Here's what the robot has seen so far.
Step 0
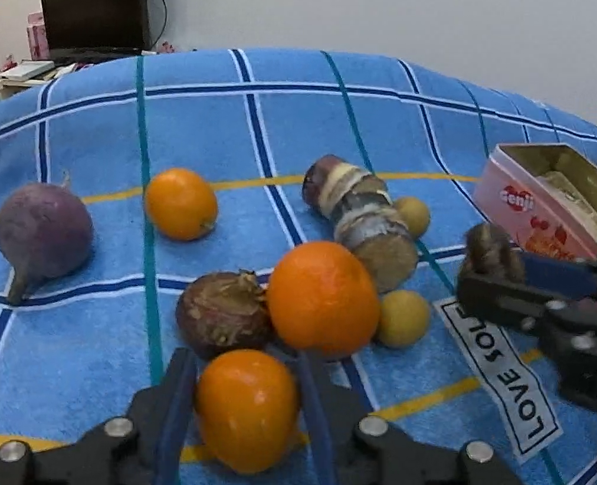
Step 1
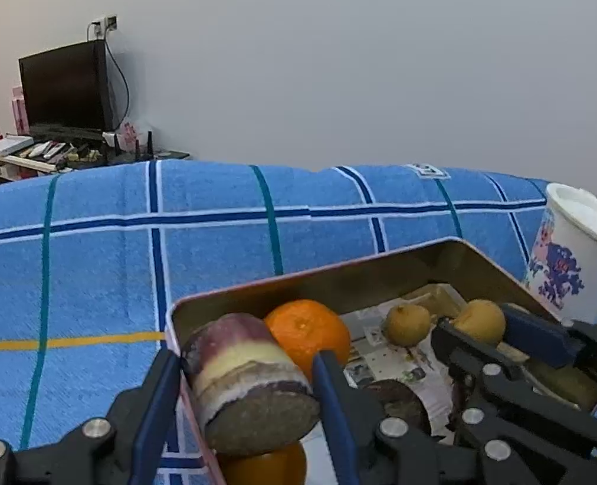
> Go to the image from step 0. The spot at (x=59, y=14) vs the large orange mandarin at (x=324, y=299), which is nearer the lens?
large orange mandarin at (x=324, y=299)
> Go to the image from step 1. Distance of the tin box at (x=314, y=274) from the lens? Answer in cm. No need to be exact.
19
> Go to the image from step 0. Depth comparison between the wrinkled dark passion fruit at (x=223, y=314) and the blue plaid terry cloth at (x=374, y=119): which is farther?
blue plaid terry cloth
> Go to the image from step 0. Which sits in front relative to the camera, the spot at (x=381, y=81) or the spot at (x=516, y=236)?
spot at (x=516, y=236)
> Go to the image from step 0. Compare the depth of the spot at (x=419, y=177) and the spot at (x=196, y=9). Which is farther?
spot at (x=196, y=9)
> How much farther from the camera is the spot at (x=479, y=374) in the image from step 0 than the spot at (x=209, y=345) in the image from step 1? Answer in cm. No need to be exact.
4
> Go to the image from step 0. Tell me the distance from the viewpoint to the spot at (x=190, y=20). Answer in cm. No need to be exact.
133
